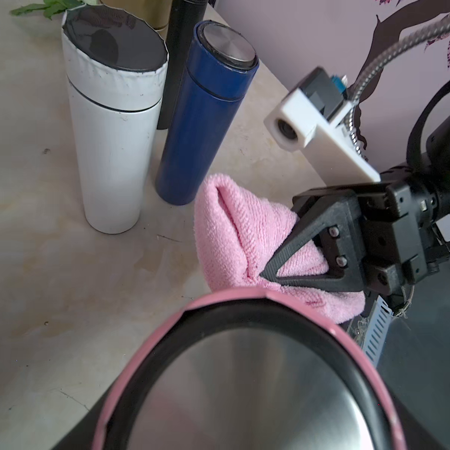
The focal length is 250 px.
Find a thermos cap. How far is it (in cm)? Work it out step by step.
Position in the image: (222, 41)
Endpoints: (205, 26), (252, 65)
Span in the image = sqrt((252 - 205)**2 + (65 - 26)**2) = 61 px
Real span ~ 5.2 cm
Depth = focal length * real span / span in the image = 250 * 5.2 / 61 = 21.3 cm
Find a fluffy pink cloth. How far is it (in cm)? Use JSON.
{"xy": [243, 225], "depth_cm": 15.0}
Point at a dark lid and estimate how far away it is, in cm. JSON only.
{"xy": [115, 38], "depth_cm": 16.0}
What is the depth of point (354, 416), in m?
0.064
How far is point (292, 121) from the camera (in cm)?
16.7
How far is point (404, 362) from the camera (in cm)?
44.8
